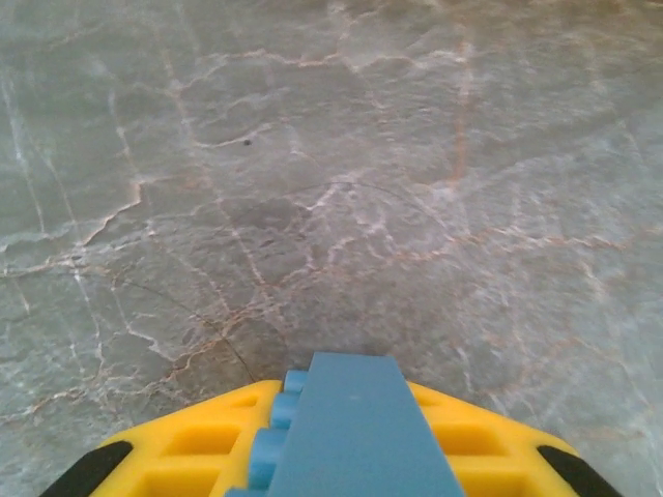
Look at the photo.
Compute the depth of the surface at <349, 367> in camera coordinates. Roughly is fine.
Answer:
The range from the camera to the surface at <349, 367> is 9 cm.
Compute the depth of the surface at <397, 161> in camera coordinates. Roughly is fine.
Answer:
The range from the camera to the surface at <397, 161> is 10 cm.
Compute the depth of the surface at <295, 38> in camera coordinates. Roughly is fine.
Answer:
The range from the camera to the surface at <295, 38> is 10 cm.
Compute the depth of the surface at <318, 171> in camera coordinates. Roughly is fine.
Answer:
The range from the camera to the surface at <318, 171> is 10 cm.
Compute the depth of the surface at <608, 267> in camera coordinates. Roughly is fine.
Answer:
The range from the camera to the surface at <608, 267> is 11 cm.
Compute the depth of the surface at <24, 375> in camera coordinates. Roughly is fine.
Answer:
The range from the camera to the surface at <24, 375> is 9 cm.
